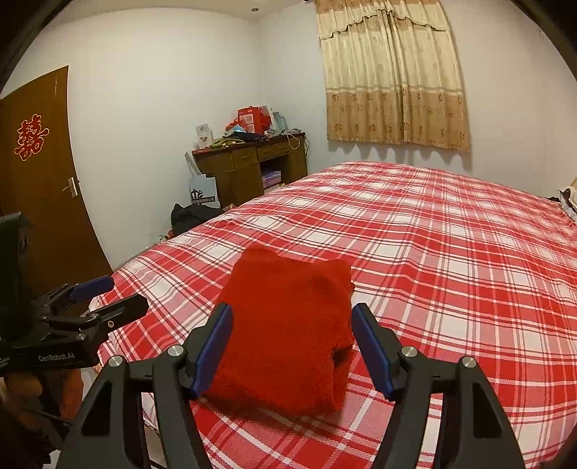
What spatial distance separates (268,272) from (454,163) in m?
2.154

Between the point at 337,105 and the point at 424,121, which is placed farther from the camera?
the point at 337,105

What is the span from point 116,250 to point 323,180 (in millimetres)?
1763

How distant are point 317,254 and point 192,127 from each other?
6.665 feet

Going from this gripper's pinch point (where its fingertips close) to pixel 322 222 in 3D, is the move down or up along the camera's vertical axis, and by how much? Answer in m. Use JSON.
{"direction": "up", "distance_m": 0.105}

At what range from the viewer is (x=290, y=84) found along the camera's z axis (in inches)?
82.37

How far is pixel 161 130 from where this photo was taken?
4.987ft

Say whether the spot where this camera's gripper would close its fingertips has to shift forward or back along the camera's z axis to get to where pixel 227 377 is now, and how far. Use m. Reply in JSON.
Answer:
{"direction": "forward", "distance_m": 0.060}

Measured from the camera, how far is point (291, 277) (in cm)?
31.9

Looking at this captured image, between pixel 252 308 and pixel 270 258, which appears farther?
pixel 270 258

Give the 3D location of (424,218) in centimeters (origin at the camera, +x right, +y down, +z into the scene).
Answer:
(37.2, -8.4, 53.2)

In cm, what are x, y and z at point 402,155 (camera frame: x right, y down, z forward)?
(110.5, -91.3, 184.7)

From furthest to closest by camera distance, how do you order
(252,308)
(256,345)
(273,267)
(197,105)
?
(197,105) > (273,267) > (252,308) > (256,345)

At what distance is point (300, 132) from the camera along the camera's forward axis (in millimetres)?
2253

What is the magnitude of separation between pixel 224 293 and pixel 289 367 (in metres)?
0.158

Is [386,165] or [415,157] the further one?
[415,157]

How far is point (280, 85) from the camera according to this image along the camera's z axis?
2160 millimetres

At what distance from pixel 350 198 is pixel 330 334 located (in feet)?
1.911

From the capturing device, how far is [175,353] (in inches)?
2.85

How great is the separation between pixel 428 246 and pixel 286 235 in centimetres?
33.3

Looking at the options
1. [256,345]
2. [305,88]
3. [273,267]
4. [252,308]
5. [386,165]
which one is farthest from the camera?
[305,88]

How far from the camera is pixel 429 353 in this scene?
0.711ft

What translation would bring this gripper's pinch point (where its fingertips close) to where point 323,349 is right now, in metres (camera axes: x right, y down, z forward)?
(0.030, 0.060, 0.063)

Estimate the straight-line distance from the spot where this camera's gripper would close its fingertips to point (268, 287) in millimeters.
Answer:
179

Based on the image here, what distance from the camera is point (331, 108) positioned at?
6.430 feet

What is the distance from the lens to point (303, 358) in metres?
0.190

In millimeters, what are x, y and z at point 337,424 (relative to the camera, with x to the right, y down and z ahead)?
(47, 179, 169)
